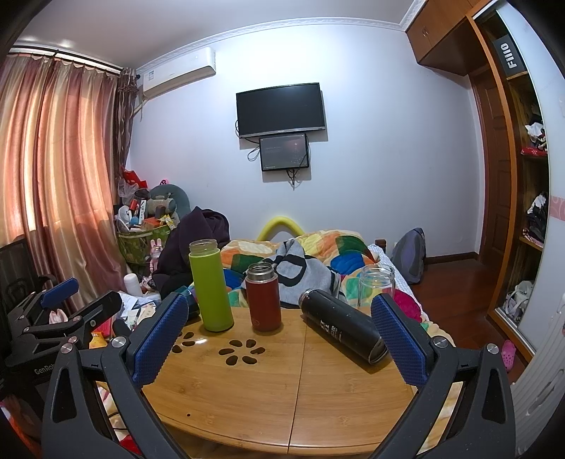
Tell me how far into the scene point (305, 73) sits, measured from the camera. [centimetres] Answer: 154.0 centimetres
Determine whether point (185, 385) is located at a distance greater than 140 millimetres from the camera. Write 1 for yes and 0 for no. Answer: 1
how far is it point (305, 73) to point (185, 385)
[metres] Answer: 2.136 metres
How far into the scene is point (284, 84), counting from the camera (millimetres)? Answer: 1556 millimetres
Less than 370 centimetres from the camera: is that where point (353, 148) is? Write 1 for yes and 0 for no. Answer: 1
